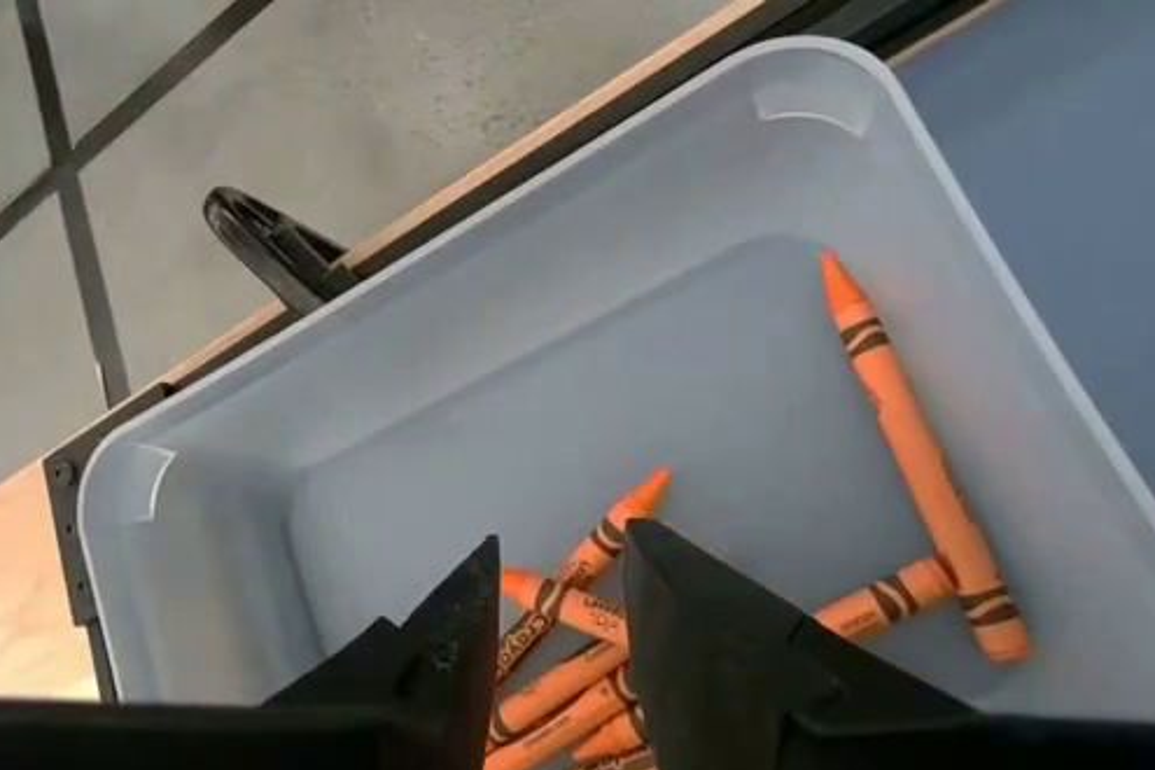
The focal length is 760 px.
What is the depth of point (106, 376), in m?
1.532
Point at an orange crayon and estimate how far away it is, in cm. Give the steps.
Position in the image: (997, 626)
Edge pixels: (824, 254), (1013, 658)
Size in pixels = √((1013 - 824)² + (658 - 254)²) = 446 px
True size ≈ 9.3 cm
Depth = focal length × true size / size in pixels = 760 × 9.3 / 446 = 15.8 cm
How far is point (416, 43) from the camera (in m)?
1.286
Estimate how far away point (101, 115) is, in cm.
164.3
